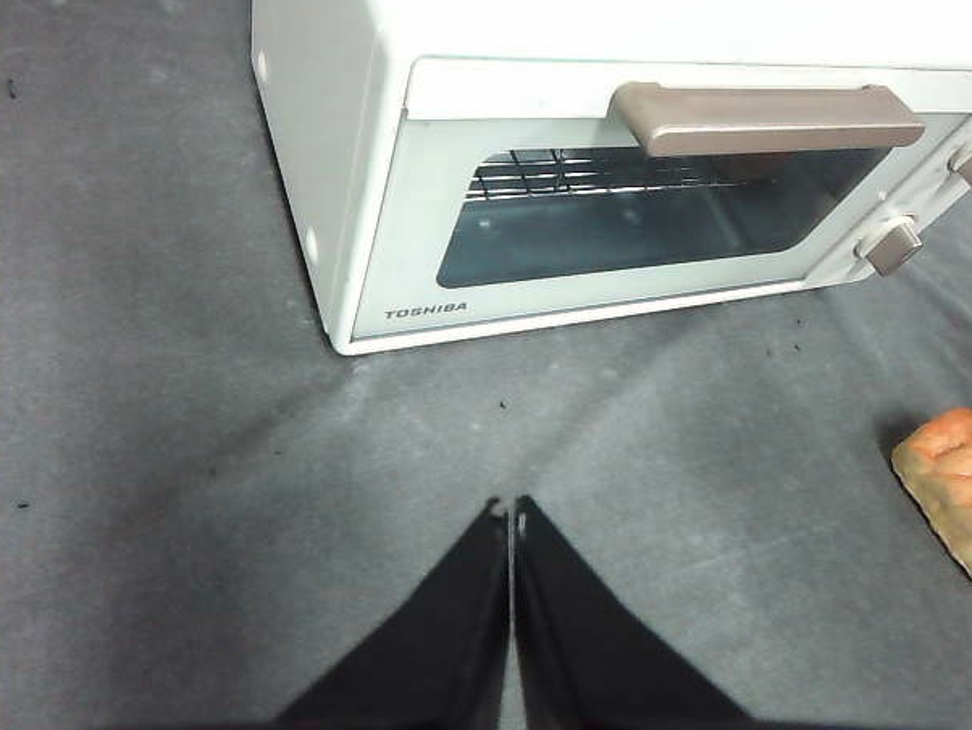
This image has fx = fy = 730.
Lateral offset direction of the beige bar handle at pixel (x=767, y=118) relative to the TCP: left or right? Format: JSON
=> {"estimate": "right"}
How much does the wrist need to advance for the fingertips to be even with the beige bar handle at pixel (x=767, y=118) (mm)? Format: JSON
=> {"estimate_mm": 163}
